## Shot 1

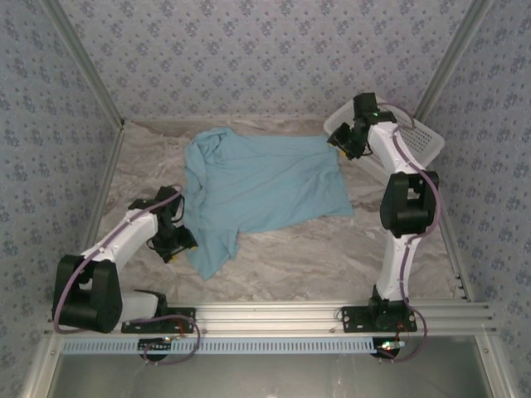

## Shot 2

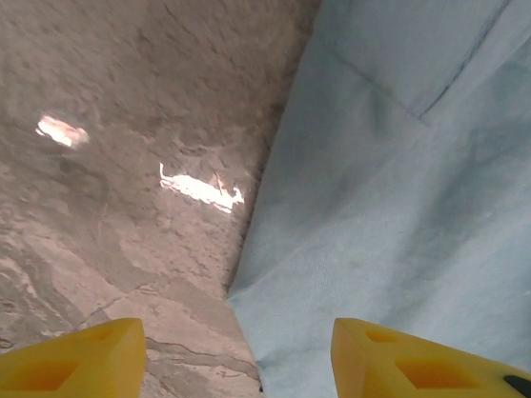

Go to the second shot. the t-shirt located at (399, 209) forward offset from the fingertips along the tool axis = 0.04 m
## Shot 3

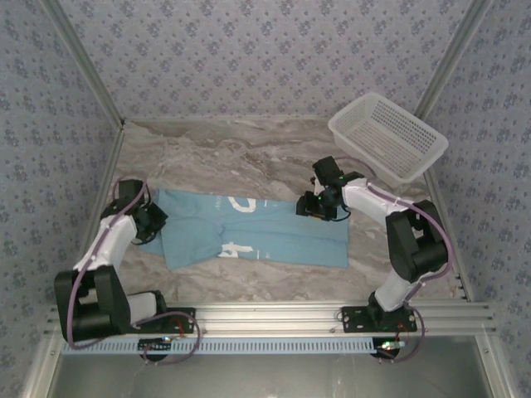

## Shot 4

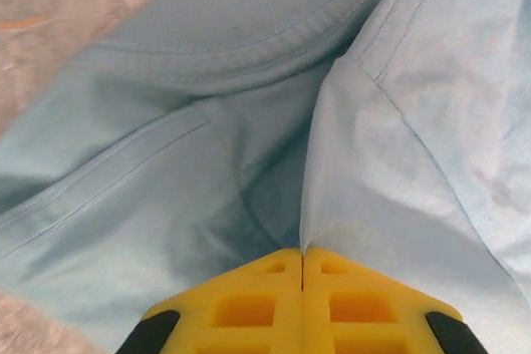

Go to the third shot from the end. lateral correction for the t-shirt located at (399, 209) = 0.05 m right
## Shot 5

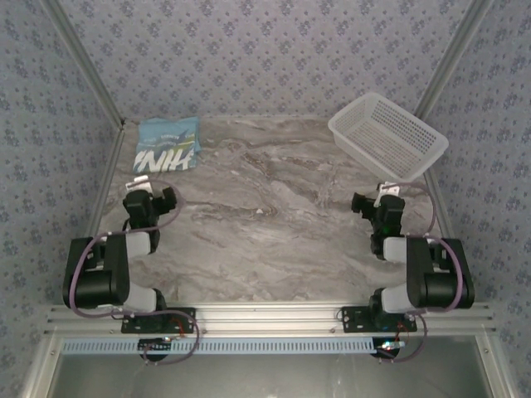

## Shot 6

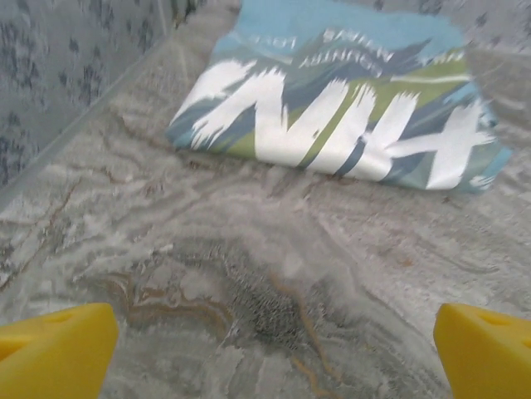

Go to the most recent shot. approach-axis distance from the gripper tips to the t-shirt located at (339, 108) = 0.16 m
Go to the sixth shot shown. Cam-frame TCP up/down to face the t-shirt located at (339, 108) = up
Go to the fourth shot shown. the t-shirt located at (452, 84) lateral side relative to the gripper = right
